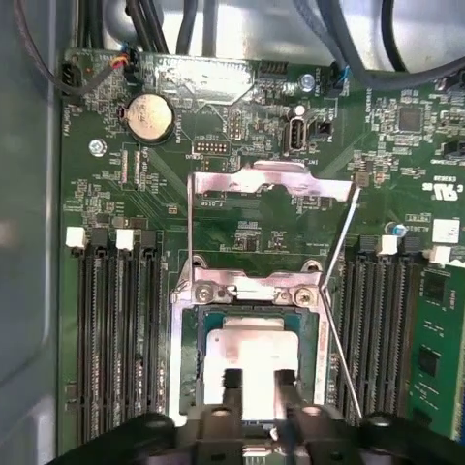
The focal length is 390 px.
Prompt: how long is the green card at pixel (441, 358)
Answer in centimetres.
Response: About 6.8 centimetres.

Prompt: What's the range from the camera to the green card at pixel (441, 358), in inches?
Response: The green card at pixel (441, 358) sits about 6.5 inches away.

